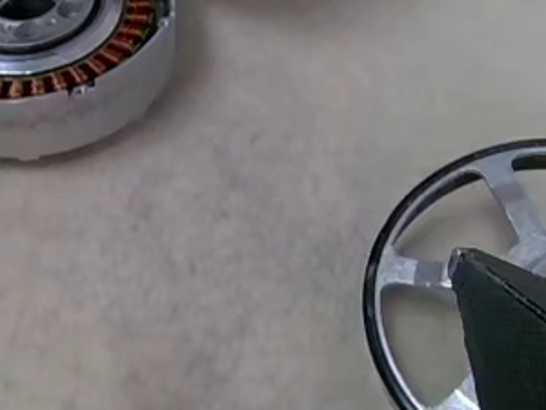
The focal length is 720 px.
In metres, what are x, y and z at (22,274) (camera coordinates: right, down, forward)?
(-0.058, 0.016, 0.160)

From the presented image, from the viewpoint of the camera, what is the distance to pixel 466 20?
0.218 meters

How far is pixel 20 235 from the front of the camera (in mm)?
167

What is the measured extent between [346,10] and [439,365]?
0.111 meters

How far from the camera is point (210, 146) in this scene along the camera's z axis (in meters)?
0.187

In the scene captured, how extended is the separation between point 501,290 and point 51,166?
0.394 ft

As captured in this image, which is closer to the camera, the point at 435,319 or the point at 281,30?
the point at 435,319

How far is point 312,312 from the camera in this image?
163 mm

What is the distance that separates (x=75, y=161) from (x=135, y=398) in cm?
6.5

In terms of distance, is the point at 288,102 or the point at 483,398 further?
the point at 288,102

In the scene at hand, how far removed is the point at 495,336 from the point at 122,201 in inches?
4.05

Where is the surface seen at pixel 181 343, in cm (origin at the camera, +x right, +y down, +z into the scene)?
(-2.0, 3.0, 15.6)

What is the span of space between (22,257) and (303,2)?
0.376 ft

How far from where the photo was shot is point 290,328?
0.527ft

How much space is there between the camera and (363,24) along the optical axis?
215mm

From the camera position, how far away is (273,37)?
0.690ft

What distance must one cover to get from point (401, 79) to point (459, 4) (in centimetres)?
3.7

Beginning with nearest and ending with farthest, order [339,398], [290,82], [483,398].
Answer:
[483,398], [339,398], [290,82]

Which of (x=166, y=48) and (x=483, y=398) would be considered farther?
(x=166, y=48)

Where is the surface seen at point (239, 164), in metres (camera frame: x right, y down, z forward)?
(-0.009, -0.010, 0.185)

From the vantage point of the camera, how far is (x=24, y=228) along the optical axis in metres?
0.168

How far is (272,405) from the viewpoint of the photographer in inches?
5.93

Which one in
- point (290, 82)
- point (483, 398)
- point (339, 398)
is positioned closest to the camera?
point (483, 398)
